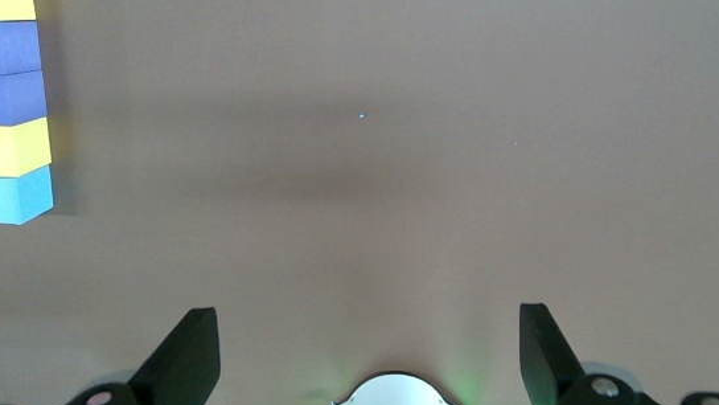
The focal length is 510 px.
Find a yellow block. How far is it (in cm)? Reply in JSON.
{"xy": [11, 151], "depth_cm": 59.5}
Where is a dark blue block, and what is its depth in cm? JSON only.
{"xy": [8, 45], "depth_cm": 57.9}
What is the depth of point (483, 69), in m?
0.621
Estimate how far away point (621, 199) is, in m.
0.654
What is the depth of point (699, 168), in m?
0.641
